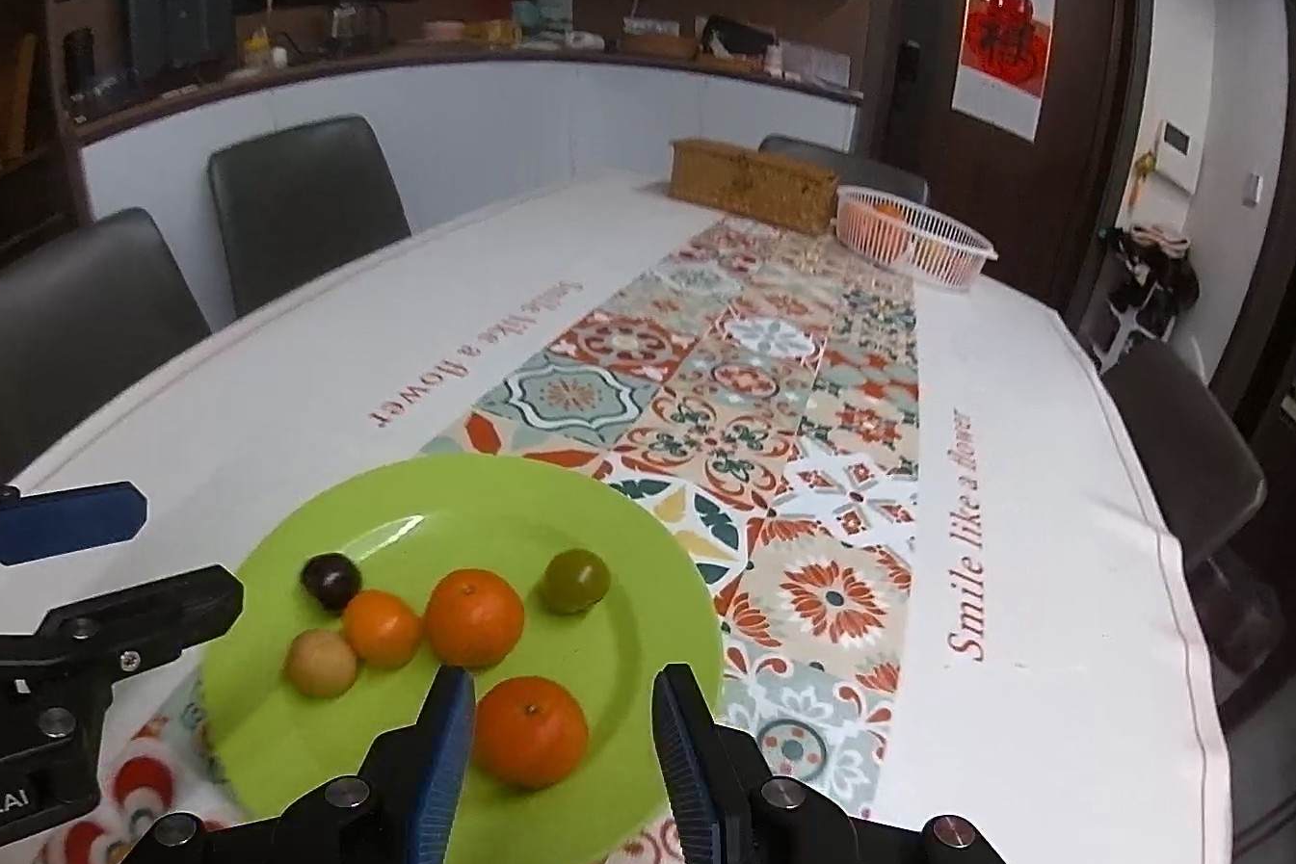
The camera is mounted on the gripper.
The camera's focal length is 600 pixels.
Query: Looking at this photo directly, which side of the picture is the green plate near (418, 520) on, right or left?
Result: left
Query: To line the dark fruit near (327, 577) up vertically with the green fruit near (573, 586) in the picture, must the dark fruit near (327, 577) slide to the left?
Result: no
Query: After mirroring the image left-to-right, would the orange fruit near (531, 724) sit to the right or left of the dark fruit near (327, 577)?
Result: left
